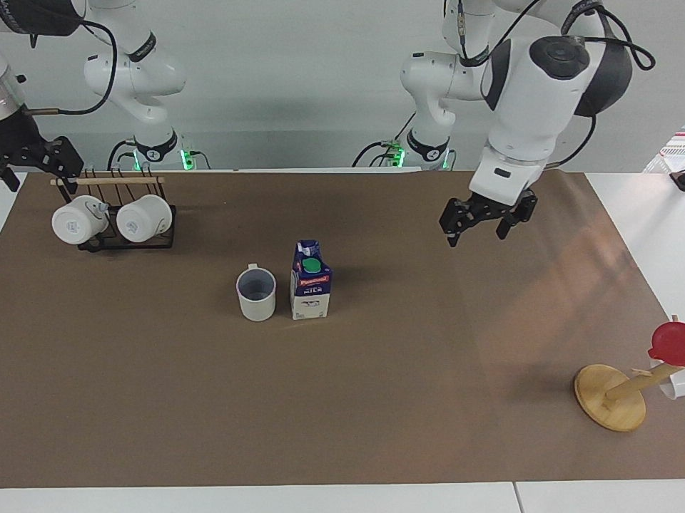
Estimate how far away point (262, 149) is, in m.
1.976
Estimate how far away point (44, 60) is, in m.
1.589
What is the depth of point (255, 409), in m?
0.859
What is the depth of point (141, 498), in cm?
76.9
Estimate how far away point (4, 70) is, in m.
0.522
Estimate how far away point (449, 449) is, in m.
0.823
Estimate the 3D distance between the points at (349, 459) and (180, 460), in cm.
31.0
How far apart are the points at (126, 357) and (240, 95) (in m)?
1.193
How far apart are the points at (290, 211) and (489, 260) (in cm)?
51.5
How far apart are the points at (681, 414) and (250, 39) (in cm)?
158.4
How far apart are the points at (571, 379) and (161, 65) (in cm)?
116.7
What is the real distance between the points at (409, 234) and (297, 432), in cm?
56.8
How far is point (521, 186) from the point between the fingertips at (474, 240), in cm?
20.5
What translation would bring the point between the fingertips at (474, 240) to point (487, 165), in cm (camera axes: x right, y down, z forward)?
-5.3, -9.7, -17.3
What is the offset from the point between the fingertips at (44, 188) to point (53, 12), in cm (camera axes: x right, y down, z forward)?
12.3, -17.3, -19.6
